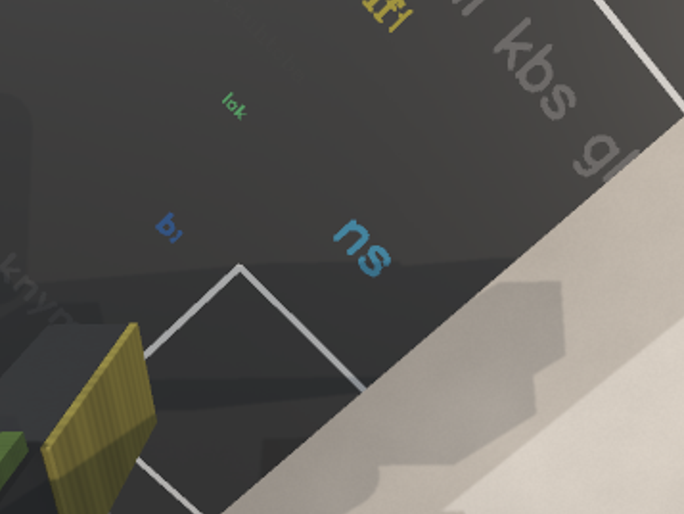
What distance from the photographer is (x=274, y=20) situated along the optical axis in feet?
0.48

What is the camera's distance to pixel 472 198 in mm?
151

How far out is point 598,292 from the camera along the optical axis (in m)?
0.18

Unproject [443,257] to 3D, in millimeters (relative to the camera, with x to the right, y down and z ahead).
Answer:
(19, 0, 154)

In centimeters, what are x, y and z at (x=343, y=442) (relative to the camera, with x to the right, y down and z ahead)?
(0.1, 4.5, 20.0)

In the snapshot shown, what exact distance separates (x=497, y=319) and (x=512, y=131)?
0.182ft

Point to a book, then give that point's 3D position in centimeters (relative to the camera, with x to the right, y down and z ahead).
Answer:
(261, 106), at (-1.4, -2.6, 15.1)

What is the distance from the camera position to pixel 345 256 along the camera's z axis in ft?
0.51

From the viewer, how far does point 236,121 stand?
15.2cm

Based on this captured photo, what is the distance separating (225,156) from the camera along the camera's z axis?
0.15 metres

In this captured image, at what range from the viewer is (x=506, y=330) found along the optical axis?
0.19m

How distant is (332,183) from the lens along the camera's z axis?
0.15 metres
